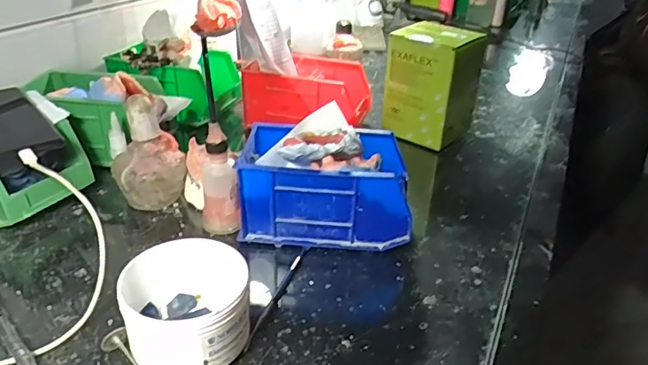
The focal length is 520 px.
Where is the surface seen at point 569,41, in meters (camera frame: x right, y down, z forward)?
(0.694, -0.399, 1.458)

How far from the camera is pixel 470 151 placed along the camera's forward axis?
2.379ft

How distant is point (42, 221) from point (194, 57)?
32.8cm

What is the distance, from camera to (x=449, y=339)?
16.42 inches

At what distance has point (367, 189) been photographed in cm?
47.9

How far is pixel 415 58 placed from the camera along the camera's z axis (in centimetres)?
68.0

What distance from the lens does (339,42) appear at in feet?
3.323

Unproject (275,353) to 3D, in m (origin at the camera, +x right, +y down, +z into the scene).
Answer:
(-0.037, 0.133, 0.400)

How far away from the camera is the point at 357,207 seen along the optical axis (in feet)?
1.618

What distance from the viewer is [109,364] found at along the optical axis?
1.267 feet

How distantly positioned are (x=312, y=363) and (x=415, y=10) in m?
1.226

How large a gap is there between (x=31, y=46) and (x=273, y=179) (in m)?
0.414

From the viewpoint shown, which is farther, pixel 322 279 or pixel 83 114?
pixel 83 114

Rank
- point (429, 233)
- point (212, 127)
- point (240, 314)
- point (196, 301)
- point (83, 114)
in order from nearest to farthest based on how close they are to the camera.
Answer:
point (240, 314)
point (196, 301)
point (212, 127)
point (429, 233)
point (83, 114)

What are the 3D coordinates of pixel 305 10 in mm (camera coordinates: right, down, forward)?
(-36, -341, 1023)

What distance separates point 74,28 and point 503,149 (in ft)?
2.051

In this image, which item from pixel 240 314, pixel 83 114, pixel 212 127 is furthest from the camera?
pixel 83 114

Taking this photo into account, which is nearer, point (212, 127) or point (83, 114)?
point (212, 127)

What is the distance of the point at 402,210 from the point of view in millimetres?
489

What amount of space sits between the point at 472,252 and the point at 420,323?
12.1cm

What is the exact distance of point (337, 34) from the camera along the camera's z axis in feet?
3.334

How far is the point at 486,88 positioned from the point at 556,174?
0.324 meters

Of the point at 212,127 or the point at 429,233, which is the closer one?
the point at 212,127
